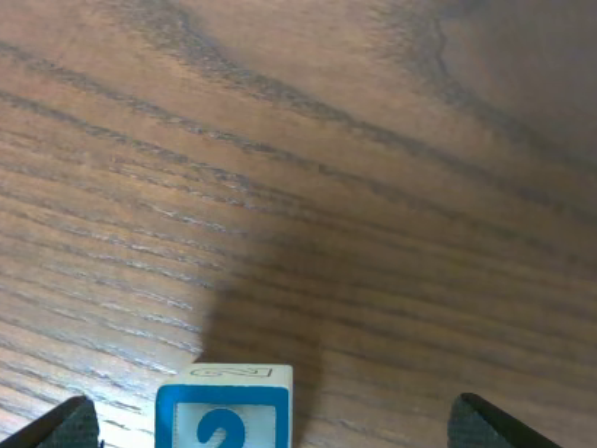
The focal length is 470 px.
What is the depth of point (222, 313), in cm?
13.4
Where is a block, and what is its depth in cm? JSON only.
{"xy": [224, 400], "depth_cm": 10.2}
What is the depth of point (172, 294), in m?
0.136
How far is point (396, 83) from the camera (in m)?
0.135
